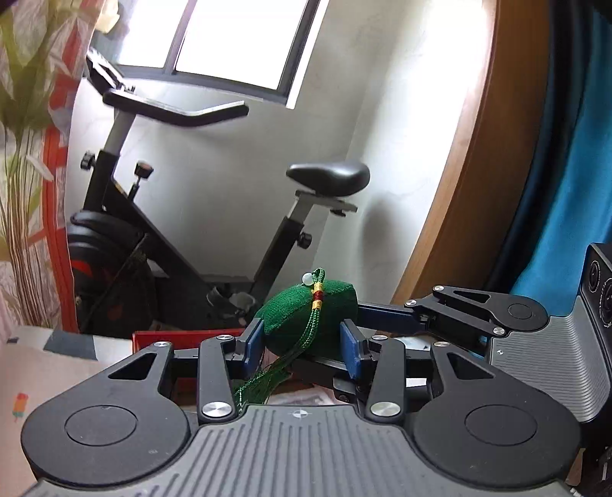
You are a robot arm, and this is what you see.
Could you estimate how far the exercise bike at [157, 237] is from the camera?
about 755 millimetres
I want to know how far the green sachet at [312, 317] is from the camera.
about 148 millimetres
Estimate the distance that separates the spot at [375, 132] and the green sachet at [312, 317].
about 972 millimetres
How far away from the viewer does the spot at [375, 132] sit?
about 947 millimetres
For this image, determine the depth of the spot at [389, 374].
about 76 millimetres
